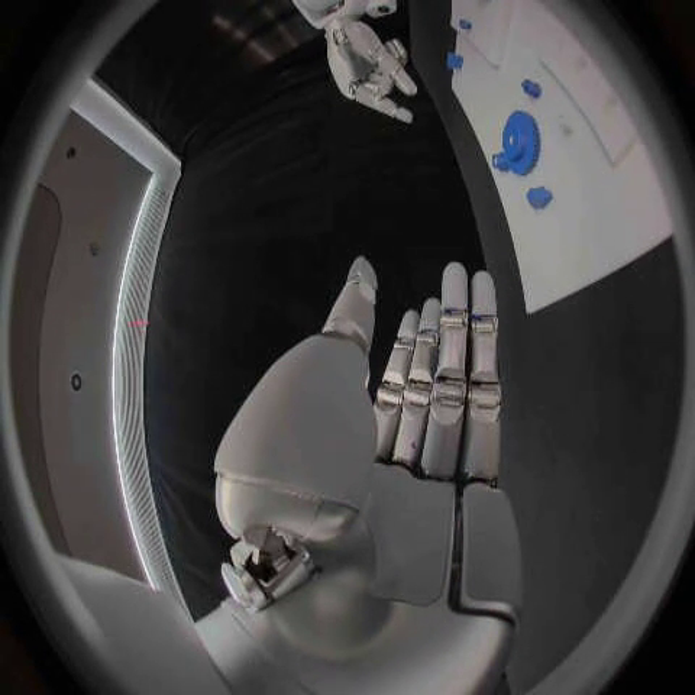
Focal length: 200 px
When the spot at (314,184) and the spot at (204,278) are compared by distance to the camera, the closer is the spot at (314,184).
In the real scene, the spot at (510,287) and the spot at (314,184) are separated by 84 cm, point to point.
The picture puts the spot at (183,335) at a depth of 86 cm.
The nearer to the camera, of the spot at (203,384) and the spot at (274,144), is the spot at (203,384).
